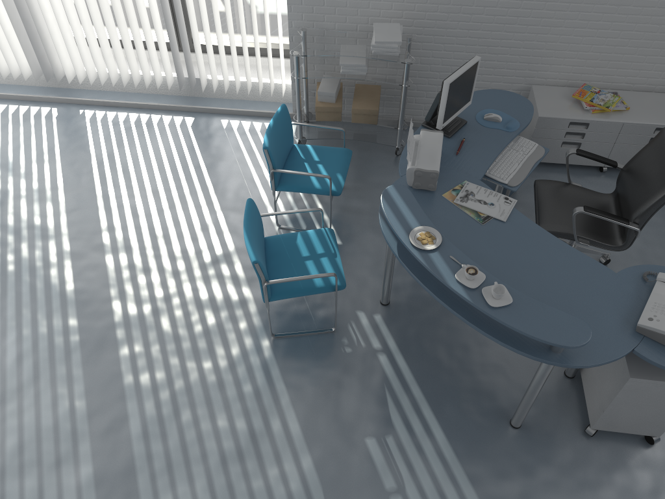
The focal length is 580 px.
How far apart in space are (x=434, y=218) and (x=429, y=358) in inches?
34.0

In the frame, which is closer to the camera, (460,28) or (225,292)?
(225,292)

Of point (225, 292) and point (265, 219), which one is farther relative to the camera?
point (265, 219)

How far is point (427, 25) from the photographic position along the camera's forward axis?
4297 mm

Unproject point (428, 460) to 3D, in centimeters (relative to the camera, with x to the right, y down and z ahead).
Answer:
(50, 110, 300)

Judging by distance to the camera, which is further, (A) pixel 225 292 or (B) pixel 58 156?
(B) pixel 58 156

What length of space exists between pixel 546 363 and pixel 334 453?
3.92 ft

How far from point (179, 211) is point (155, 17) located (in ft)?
5.34

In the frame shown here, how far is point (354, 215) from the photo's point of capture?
421 centimetres

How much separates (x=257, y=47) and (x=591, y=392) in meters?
3.53

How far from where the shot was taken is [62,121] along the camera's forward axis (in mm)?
4959

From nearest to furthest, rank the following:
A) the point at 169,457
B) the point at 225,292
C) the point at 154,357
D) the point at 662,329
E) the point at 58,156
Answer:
the point at 662,329, the point at 169,457, the point at 154,357, the point at 225,292, the point at 58,156

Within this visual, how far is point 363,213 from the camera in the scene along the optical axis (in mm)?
4224

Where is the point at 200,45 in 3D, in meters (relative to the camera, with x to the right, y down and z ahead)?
(-1.18, -1.84, 5.18)

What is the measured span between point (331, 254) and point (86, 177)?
2.26 meters

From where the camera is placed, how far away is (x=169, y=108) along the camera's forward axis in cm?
507

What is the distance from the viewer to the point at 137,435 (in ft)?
10.1

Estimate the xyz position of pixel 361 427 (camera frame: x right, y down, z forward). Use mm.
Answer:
(156, 965, 3116)

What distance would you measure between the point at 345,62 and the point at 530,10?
1369mm

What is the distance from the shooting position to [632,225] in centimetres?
330

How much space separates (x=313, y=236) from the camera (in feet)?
11.5

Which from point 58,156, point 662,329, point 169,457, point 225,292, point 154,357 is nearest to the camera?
point 662,329

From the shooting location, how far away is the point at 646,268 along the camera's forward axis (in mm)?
2886
